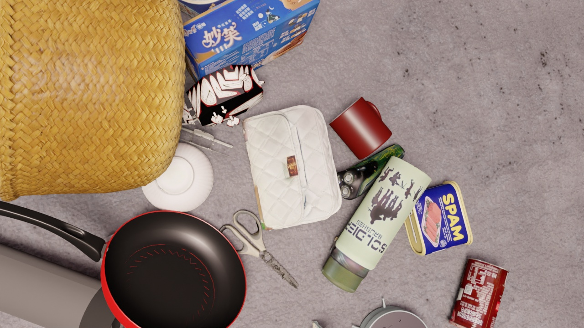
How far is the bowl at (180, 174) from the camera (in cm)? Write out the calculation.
Edge pixels: (204, 154), (159, 209)
Real size parallel to the image plane ≈ 11.4 cm
Size in pixels = sqrt((204 - 159)^2 + (209 - 154)^2) = 71 px
Focal length ≈ 420 px
Depth = focal length * real size / size in pixels = 420 * 11.4 / 71 = 67.4 cm
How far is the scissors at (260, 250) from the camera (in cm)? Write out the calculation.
Edge pixels: (235, 212), (297, 288)
Real size parallel to the image plane ≈ 16.6 cm
Size in pixels = sqrt((297 - 235)^2 + (288 - 212)^2) = 98 px
Depth = focal length * real size / size in pixels = 420 * 16.6 / 98 = 71.1 cm
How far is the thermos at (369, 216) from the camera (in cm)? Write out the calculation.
Edge pixels: (414, 166), (334, 284)
Real size parallel to the image plane ≈ 23.8 cm
Size in pixels = sqrt((414 - 334)^2 + (284 - 166)^2) = 143 px
Depth = focal length * real size / size in pixels = 420 * 23.8 / 143 = 69.9 cm
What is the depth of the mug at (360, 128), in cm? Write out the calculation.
Edge pixels: (345, 109), (378, 148)
Real size parallel to the image plane ≈ 9.0 cm
Size in pixels = sqrt((378 - 345)^2 + (148 - 109)^2) = 51 px
Depth = focal length * real size / size in pixels = 420 * 9.0 / 51 = 74.1 cm
